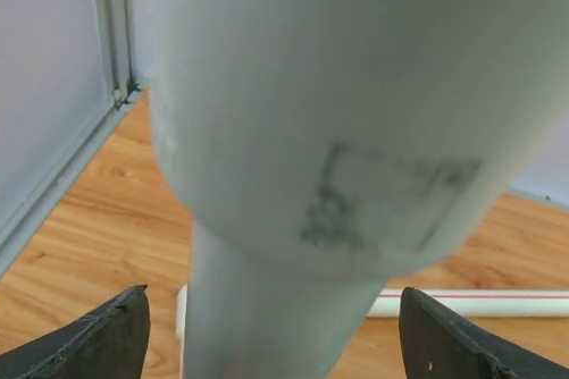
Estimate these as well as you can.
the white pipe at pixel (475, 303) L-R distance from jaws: 0.18 m to the right
